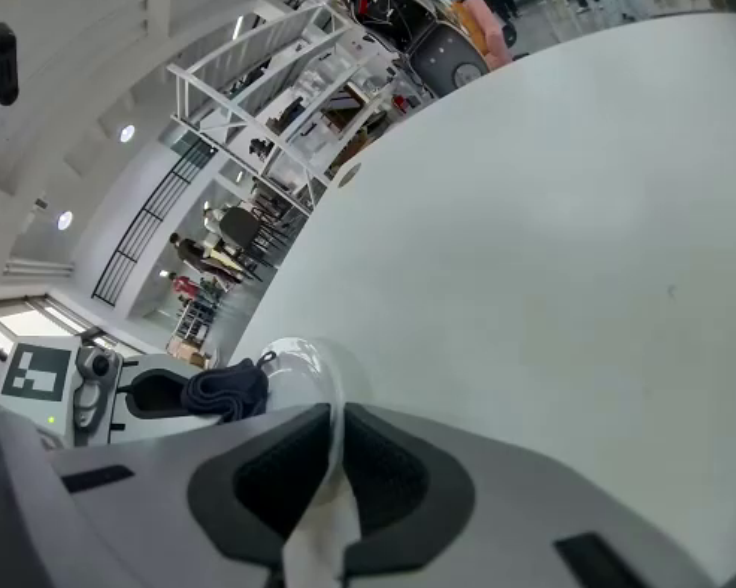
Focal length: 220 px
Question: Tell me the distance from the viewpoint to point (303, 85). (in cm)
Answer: Approx. 165 cm

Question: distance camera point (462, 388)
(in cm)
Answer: Approx. 10 cm

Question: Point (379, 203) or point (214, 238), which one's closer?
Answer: Point (379, 203)

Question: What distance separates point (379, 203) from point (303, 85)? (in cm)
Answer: Approx. 246 cm

